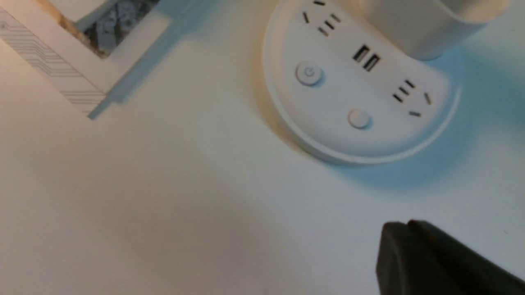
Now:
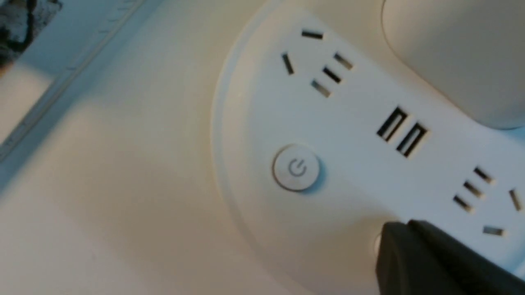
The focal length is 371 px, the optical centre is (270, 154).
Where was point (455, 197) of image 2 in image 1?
[393, 95]
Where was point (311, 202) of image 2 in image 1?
[315, 92]
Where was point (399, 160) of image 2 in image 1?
[364, 73]
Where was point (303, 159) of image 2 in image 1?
[312, 68]
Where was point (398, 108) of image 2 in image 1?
[364, 45]
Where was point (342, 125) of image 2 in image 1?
[334, 52]
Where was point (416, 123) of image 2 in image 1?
[374, 54]
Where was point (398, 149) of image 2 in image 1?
[364, 67]
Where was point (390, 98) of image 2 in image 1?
[360, 39]
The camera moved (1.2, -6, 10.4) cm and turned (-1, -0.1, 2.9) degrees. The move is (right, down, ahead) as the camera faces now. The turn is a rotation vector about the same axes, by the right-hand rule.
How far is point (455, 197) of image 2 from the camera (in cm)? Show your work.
Match in image 1: (393, 95)
Lens distortion: small
With the camera's turn undone = (393, 95) rotated by (1, 0.1, -2.9) degrees = (391, 82)
Disparity in y = 82 - 197 = -115 px
Pixels from centre = 82 - 154 = -72 px
Depth = (focal length × move down - pixels from centre × move ahead) / disparity = (371 × (-6) - (-72) × 10.4) / (-115) = (-2226 - (-748.8)) / (-115) = -1477.2 / (-115) = 12.8 cm
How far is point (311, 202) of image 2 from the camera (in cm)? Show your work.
Match in image 1: (315, 92)
Lens distortion: small
With the camera's turn undone = (315, 92) rotated by (1, 0.1, -2.9) degrees = (312, 83)
Disparity in y = 83 - 202 = -119 px
Pixels from centre = 83 - 154 = -71 px
Depth = (focal length × move down - pixels from centre × move ahead) / disparity = (371 × (-6) - (-71) × 10.4) / (-119) = (-2226 - (-738.4)) / (-119) = -1487.6 / (-119) = 12.5 cm
